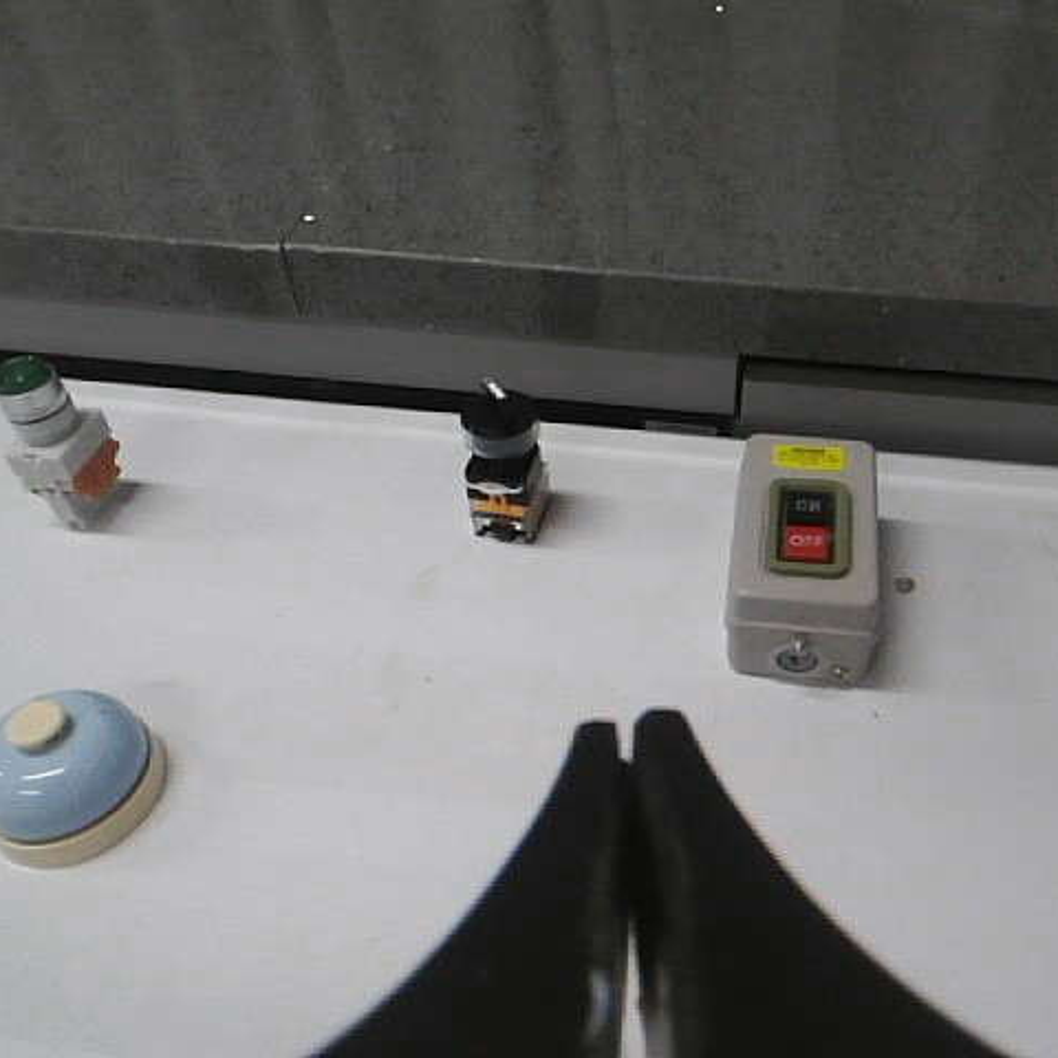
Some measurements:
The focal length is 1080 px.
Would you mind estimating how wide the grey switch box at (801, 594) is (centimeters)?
5.6 centimeters

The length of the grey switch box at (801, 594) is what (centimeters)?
10.7 centimeters

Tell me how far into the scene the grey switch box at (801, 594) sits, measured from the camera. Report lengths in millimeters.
411 millimeters

